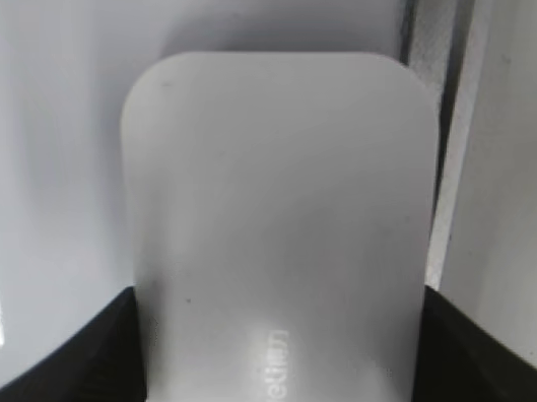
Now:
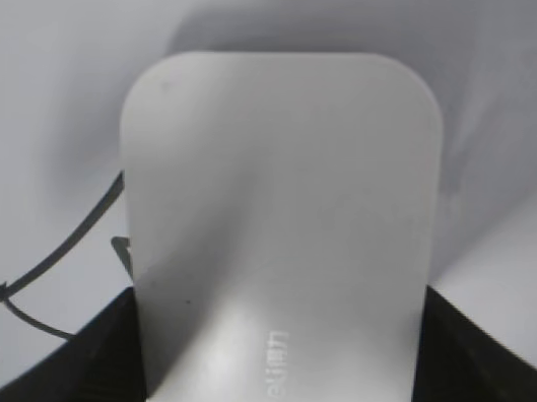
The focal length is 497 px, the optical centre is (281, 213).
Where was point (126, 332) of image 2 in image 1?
on the gripper
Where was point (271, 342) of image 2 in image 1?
moved
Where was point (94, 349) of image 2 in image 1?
on the gripper
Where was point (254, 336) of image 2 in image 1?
moved
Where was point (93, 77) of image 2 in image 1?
out of view
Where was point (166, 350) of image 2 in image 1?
moved
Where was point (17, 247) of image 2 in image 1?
out of view
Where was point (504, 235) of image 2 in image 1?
out of view
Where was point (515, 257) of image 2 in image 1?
out of view
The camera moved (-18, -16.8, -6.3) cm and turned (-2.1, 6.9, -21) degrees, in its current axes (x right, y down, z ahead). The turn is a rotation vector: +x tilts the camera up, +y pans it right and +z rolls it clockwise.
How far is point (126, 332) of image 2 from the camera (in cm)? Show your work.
Match in image 1: it moves with the camera, so can't triangulate
Depth ≈ 9.8 cm
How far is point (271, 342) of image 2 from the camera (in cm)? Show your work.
Match in image 1: it moved, so can't triangulate
Depth ≈ 10.5 cm
